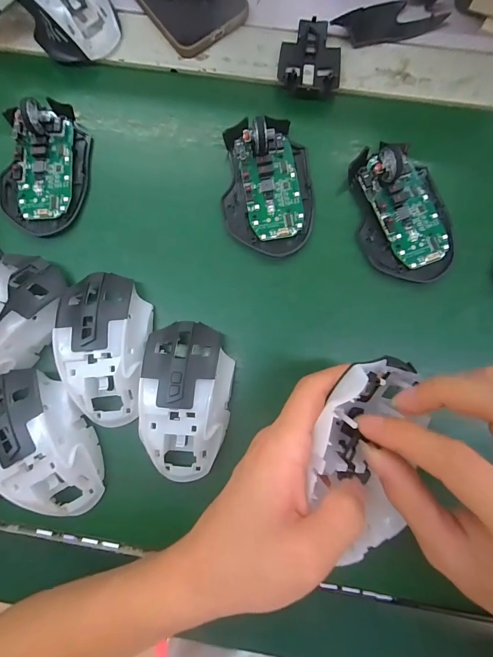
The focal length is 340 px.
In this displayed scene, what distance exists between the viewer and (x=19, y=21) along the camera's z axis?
0.31 meters

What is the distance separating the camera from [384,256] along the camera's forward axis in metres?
0.27

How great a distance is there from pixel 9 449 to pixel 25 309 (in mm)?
99

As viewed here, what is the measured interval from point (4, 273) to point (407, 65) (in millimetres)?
371

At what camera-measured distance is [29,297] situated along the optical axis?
0.26 m

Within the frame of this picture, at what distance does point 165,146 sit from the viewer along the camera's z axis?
0.29 m

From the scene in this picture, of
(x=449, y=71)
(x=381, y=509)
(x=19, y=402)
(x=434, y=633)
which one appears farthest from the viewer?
(x=449, y=71)

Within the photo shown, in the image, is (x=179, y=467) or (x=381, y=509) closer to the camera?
(x=381, y=509)

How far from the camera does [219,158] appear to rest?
292mm

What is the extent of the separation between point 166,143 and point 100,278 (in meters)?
0.13

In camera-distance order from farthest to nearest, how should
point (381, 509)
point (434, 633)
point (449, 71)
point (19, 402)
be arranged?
point (449, 71)
point (434, 633)
point (19, 402)
point (381, 509)

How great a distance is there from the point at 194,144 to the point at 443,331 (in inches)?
10.32

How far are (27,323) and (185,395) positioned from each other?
0.436 feet

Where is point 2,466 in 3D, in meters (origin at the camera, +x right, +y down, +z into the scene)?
(-0.164, 0.093, 0.228)

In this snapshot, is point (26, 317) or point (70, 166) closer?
point (26, 317)

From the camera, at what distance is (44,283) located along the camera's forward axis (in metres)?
0.26

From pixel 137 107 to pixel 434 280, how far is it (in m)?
0.30

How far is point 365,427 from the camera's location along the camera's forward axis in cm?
17.7

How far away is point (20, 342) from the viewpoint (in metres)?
0.25

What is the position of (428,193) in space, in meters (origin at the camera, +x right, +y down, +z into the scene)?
(0.148, -0.110, 0.276)

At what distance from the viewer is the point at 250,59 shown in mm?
303

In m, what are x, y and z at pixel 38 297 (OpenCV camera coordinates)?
(-0.158, -0.024, 0.259)
